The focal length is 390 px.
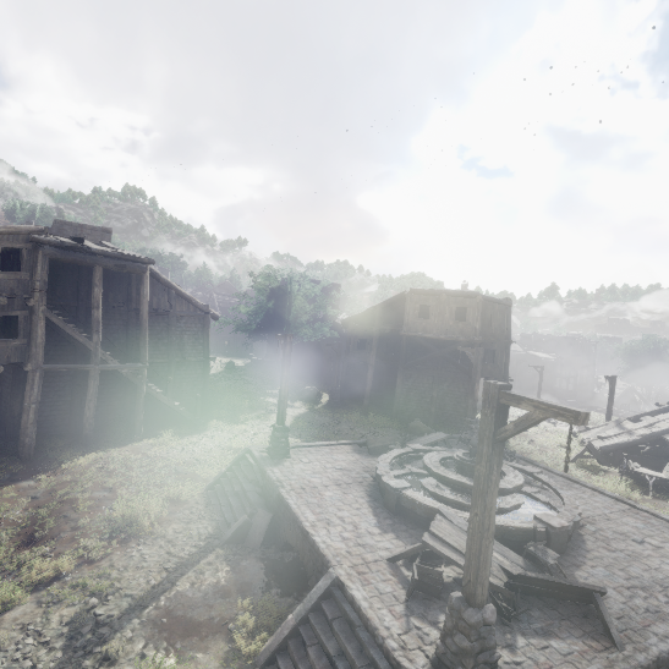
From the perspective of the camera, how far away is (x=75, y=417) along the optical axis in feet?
64.5

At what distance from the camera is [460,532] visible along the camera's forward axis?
937 cm

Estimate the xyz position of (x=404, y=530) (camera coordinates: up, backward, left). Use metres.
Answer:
(-5.38, -10.76, -1.90)

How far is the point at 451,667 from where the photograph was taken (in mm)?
6250

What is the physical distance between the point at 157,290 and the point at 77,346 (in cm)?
525

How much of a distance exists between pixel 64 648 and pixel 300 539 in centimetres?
531

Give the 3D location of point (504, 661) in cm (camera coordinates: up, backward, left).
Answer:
(-563, -680, -292)

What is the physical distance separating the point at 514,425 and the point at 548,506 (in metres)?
8.22

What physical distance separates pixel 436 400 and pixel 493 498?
22672 millimetres

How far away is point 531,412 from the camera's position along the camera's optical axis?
5.61 metres

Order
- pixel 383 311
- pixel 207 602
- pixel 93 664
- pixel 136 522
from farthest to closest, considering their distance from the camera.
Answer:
1. pixel 383 311
2. pixel 136 522
3. pixel 207 602
4. pixel 93 664

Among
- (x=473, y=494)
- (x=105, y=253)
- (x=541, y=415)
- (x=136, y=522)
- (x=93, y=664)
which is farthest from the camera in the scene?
(x=105, y=253)

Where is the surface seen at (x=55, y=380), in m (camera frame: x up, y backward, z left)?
(-2.34, -19.01, 13.83)

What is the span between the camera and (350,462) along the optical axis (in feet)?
50.5

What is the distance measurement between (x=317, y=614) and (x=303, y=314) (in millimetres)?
30282

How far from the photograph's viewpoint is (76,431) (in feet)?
64.8

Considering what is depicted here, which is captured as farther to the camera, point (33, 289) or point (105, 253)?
point (105, 253)

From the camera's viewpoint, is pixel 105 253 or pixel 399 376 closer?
pixel 105 253

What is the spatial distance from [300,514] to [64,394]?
15.4 metres

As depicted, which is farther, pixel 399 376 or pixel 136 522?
pixel 399 376

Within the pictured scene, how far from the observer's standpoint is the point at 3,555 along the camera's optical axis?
36.1 feet

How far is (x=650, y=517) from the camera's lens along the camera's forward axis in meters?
13.2

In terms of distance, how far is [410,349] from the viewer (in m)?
28.9
